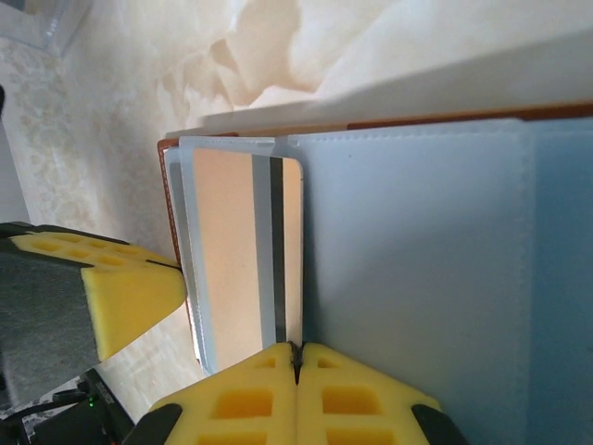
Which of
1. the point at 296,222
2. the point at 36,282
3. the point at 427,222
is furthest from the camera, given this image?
the point at 36,282

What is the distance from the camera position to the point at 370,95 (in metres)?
0.078

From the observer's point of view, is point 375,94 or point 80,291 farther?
point 80,291

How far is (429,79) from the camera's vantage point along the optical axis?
0.223 ft

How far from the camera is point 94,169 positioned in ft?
0.749

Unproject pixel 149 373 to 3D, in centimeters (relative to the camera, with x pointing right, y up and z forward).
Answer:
(-10.3, -10.3, 25.4)

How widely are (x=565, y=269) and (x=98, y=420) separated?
43.9cm

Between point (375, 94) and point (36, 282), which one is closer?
point (375, 94)

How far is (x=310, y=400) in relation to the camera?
65mm

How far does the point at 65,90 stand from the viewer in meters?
0.233

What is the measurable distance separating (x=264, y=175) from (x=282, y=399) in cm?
5.0

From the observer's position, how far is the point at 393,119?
7.5 centimetres

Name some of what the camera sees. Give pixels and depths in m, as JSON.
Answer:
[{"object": "blue-grey sleeve", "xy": [416, 260], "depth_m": 0.064}, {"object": "tan-yellow credit card", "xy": [244, 250], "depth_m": 0.105}]

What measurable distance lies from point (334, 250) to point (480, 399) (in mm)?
38

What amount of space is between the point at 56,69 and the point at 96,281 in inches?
7.40

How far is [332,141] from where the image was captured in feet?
0.242

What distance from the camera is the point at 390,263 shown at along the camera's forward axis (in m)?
0.069

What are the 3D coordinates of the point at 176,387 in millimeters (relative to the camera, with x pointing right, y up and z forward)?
(-73, -98, 220)
